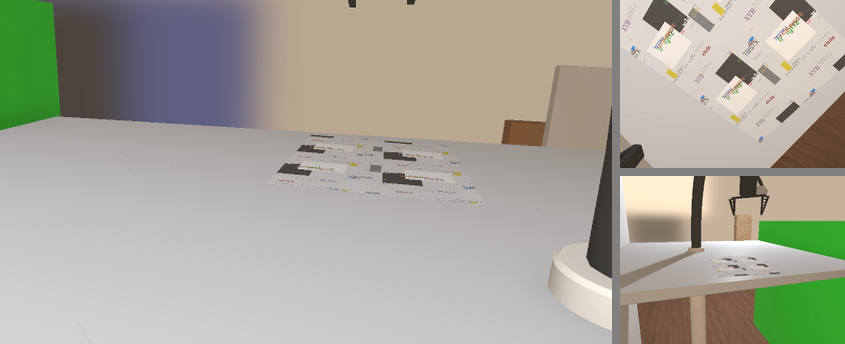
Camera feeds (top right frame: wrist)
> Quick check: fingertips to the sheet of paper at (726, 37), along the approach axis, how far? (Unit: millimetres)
186 millimetres in the pointing direction.
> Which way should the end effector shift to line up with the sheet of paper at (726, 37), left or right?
Left, that's it.
